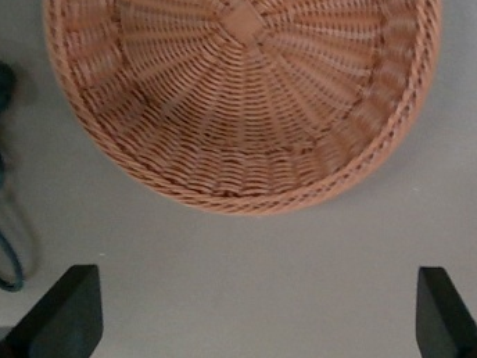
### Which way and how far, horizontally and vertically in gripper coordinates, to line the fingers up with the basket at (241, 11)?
Move 3.4 cm left and 7.8 cm up.

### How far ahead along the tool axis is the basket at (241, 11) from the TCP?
Roughly 27.5 cm.

